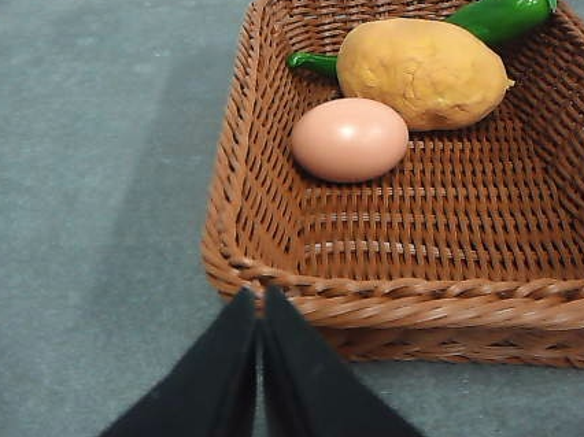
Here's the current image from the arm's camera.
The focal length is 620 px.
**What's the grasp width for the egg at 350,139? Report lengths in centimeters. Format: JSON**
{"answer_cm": 5.9}

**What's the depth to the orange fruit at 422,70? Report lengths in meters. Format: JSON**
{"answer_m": 0.326}

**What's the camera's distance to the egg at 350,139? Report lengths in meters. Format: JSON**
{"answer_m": 0.303}

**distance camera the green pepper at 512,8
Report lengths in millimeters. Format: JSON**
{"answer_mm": 367}

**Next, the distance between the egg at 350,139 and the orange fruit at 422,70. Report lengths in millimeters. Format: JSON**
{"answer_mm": 59}

